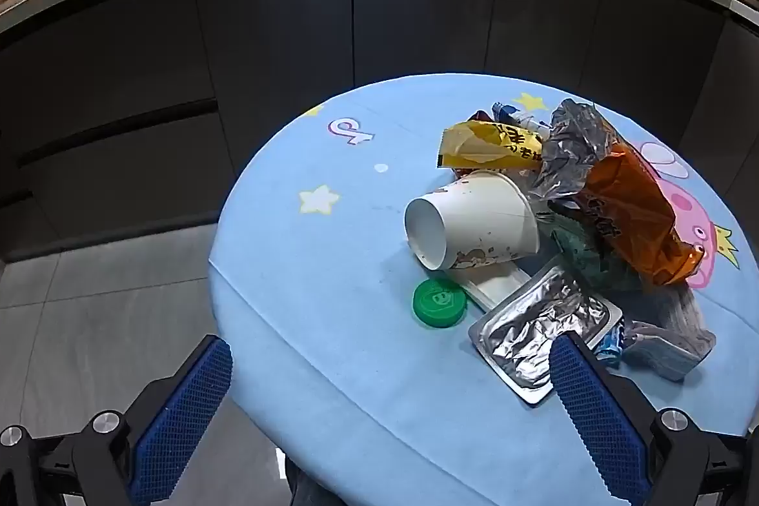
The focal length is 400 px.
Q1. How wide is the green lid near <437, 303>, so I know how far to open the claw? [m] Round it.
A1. 0.04 m

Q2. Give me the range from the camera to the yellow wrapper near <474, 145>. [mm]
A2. 301 mm

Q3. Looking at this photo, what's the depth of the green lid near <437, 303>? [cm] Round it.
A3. 27 cm

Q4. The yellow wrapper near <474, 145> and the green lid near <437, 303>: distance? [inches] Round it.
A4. 5 in

